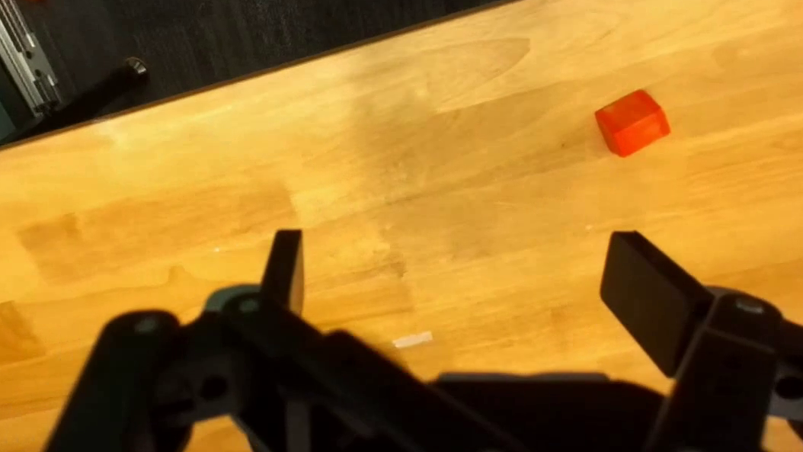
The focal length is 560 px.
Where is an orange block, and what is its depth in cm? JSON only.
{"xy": [632, 121], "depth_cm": 45.4}
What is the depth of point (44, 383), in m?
0.627
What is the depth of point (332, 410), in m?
0.086
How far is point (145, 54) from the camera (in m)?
1.257
